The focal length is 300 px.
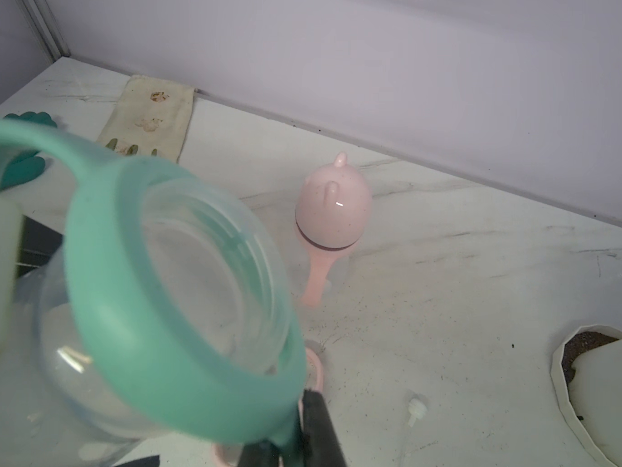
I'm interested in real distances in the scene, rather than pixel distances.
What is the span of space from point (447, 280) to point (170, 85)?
1.856 feet

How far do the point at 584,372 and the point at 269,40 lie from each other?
23.35 inches

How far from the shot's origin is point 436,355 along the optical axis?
0.384 metres

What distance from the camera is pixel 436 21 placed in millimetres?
420

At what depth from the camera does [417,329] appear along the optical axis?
0.398 metres

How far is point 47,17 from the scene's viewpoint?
0.554 m

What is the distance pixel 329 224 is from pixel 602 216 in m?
0.572

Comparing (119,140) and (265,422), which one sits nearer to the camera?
(265,422)

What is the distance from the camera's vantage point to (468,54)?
44.0 centimetres

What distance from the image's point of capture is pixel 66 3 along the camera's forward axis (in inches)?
20.97

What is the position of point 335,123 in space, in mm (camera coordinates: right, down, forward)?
(42, -191, 573)

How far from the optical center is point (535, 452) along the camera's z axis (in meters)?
0.347

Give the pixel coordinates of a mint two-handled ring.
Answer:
(157, 328)

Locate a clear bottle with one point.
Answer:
[45,371]

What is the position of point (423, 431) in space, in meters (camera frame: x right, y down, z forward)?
(0.120, 0.199, 0.339)

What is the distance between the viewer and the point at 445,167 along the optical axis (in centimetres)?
57.8

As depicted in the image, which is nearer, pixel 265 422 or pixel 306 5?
pixel 265 422

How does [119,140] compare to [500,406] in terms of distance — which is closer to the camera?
[500,406]

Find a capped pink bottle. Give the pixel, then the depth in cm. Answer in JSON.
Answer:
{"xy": [332, 210], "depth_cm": 25.8}

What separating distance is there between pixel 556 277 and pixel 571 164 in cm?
17.6
